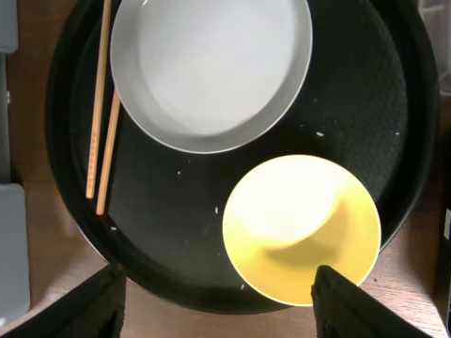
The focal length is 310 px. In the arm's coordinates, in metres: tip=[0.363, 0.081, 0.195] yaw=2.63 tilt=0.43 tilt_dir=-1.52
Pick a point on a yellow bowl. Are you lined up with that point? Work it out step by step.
Yellow bowl: at (302, 223)
Where the gripper would land: (267, 195)
Gap right in the picture ≈ 0.030 m
Gap up in the picture ≈ -0.028 m
Picture right, in the arm's axes = (cos(yaw), sin(yaw)) = (cos(2.63), sin(2.63)) = (-0.872, 0.490)
Picture up, in the arm's axes = (-sin(yaw), cos(yaw)) = (-0.490, -0.872)
Move = gap right × picture right + gap up × picture up = 0.030 × (-0.872, 0.490) + (-0.028) × (-0.490, -0.872) = (-0.012, 0.039) m
Goal = tip + move = (0.363, 0.081) + (-0.012, 0.039) = (0.351, 0.120) m
Length of the move = √((-0.012)² + 0.039²) = 0.041 m
Lined up (within 0.02 m)? 0.041 ≥ 0.02, so no
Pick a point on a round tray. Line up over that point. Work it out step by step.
Round tray: at (358, 121)
Where the gripper would land: (267, 195)
Gap right in the picture ≈ 0.075 m
Gap up in the picture ≈ 0.064 m
Picture right, in the arm's axes = (cos(yaw), sin(yaw)) = (cos(2.63), sin(2.63)) = (-0.872, 0.490)
Picture up, in the arm's axes = (-sin(yaw), cos(yaw)) = (-0.490, -0.872)
Move = gap right × picture right + gap up × picture up = 0.075 × (-0.872, 0.490) + 0.064 × (-0.490, -0.872) = (-0.097, -0.019) m
Goal = tip + move = (0.363, 0.081) + (-0.097, -0.019) = (0.266, 0.062) m
Length of the move = √((-0.097)² + (-0.019)²) = 0.099 m
Lined up to begin with (within 0.02 m)? 0.099 ≥ 0.02, so no
